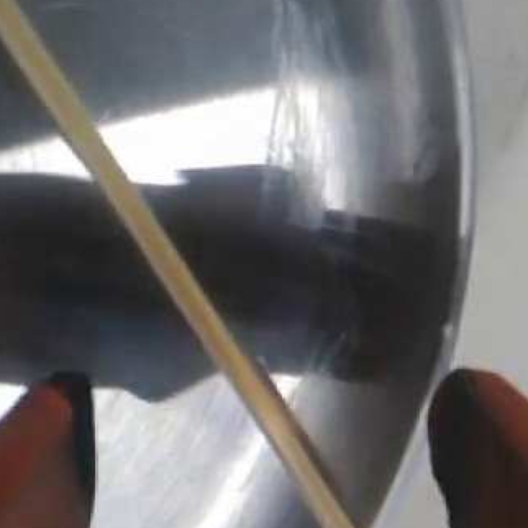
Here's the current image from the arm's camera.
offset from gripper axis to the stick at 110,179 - left by 0.028 m and up by 0.030 m
